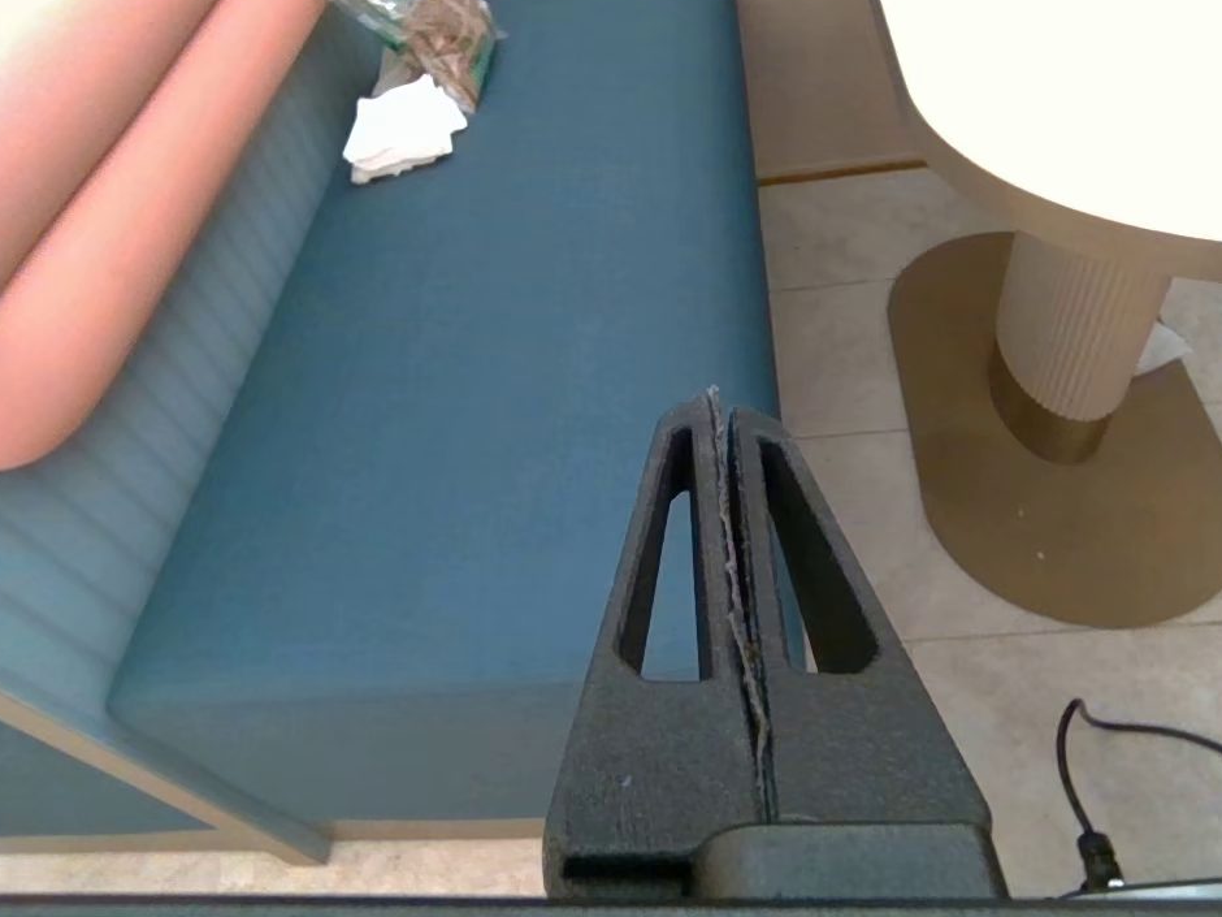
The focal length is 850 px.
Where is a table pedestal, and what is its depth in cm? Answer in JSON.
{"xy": [1083, 496], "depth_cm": 110.8}
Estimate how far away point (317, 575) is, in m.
0.67
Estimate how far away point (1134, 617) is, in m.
1.00
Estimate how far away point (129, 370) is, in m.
0.70
